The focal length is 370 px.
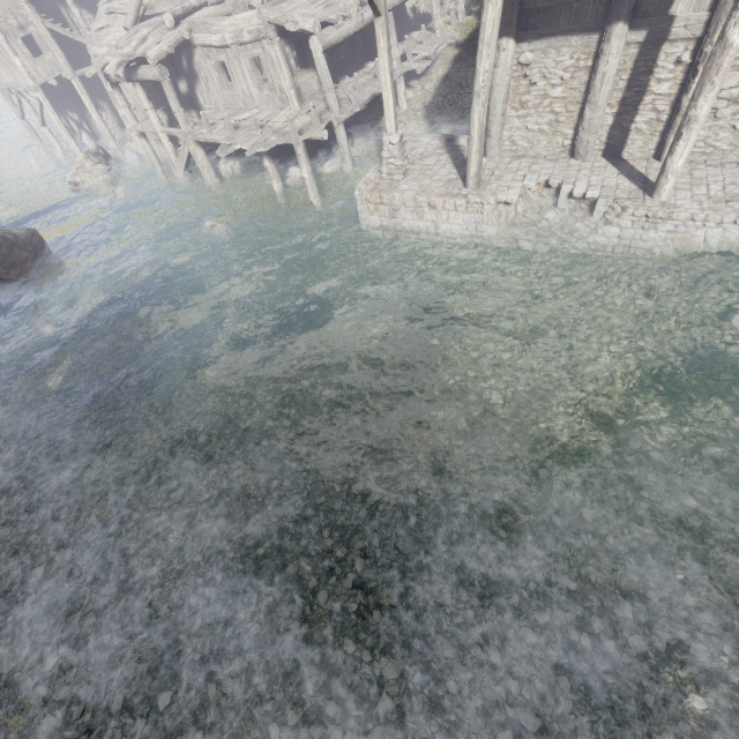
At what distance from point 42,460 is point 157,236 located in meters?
11.3

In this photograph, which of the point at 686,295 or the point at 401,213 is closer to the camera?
the point at 686,295

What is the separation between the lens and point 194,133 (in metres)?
16.1

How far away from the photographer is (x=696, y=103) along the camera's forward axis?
25.2 feet

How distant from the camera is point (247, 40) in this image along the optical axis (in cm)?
1417

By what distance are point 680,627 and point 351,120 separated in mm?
20834

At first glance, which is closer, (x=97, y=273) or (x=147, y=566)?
(x=147, y=566)

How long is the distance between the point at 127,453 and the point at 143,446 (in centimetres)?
42

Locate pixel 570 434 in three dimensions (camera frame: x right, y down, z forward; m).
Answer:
(3.94, 1.28, 7.22)

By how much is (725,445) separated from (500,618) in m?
5.08

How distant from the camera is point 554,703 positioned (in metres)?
4.85

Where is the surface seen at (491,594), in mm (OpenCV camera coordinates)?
(1903, 3509, 5773)

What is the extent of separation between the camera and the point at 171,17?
48.7ft

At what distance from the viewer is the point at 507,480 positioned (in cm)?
685

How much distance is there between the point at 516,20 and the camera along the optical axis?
9.38m

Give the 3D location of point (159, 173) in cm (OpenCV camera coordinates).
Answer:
(-1173, -1096, 2069)

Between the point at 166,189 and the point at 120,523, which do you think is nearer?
the point at 120,523

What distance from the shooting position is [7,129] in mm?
37188

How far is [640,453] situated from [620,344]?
2.66 m

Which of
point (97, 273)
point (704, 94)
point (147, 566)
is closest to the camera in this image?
point (147, 566)

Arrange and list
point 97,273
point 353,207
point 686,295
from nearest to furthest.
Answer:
point 686,295, point 353,207, point 97,273

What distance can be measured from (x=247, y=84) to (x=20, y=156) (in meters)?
28.9

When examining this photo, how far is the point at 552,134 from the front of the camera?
11008 millimetres
